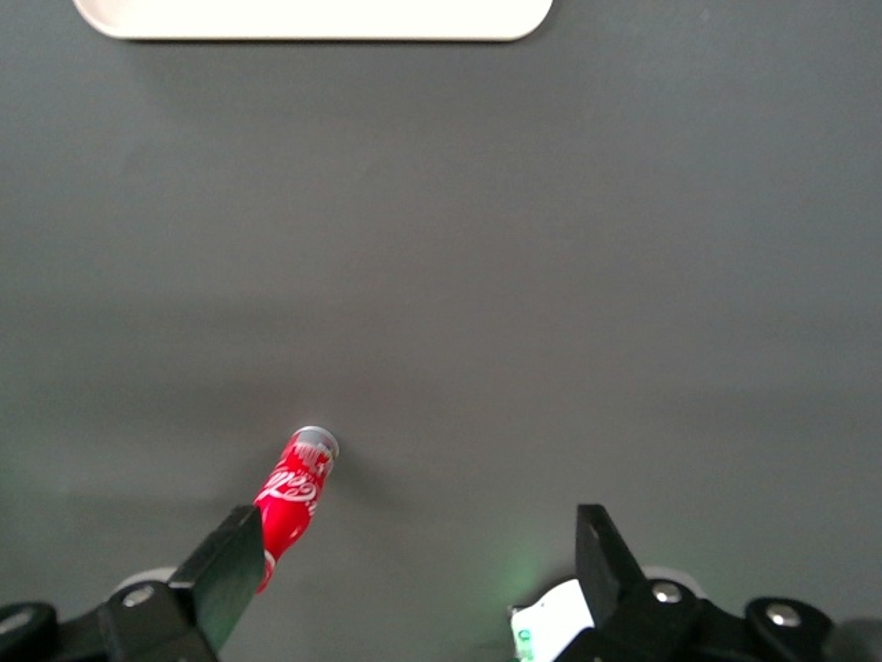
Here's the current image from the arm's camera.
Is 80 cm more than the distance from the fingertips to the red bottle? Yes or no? yes
